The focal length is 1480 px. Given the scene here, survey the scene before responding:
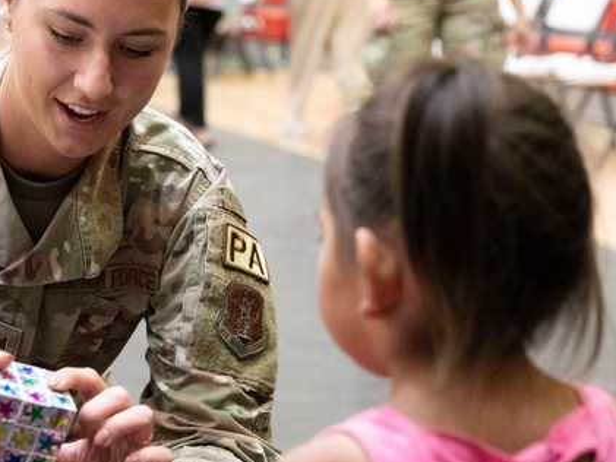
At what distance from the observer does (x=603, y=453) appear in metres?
1.03

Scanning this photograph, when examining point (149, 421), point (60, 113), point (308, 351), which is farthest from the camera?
point (308, 351)

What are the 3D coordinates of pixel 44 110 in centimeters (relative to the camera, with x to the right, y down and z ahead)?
(-26, -12, 147)

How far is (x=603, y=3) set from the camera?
7.42 meters

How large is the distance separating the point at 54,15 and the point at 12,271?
0.91 feet

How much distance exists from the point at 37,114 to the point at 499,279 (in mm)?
658

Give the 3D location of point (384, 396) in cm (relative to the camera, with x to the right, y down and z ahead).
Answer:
(18, 38, 340)

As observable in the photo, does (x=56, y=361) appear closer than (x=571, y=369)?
No

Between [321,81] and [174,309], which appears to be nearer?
[174,309]

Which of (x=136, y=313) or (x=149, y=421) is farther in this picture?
(x=136, y=313)

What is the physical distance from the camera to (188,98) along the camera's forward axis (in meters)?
7.25

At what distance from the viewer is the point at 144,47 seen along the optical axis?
1.46 m

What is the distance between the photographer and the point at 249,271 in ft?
5.10

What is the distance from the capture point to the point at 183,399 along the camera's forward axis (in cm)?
150

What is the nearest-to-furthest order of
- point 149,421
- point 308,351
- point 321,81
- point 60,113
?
point 149,421
point 60,113
point 308,351
point 321,81

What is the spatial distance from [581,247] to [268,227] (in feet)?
13.5

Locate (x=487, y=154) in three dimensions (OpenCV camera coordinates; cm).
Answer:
(12, -5, 96)

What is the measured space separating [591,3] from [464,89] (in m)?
6.72

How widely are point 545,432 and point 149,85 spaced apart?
0.61m

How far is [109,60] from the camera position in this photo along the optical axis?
143 centimetres

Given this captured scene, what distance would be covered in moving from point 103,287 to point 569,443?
704 millimetres

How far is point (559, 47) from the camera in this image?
8.69m

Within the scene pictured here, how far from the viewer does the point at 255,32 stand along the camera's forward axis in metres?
11.4
